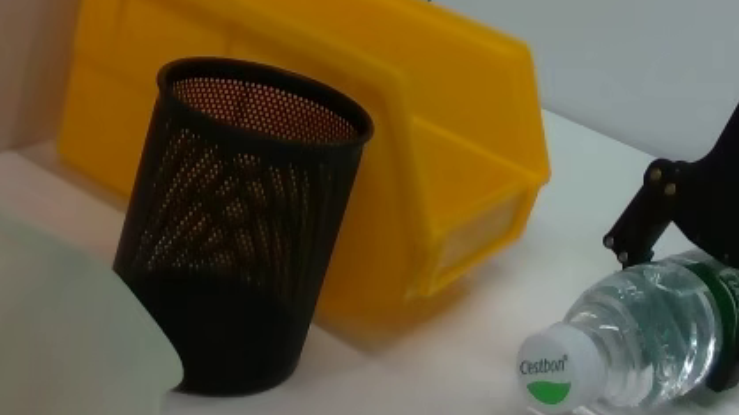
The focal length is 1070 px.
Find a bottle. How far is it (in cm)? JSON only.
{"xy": [649, 329], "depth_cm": 44.6}
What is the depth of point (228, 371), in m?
0.392
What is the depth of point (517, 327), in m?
0.517
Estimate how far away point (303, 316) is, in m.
0.411
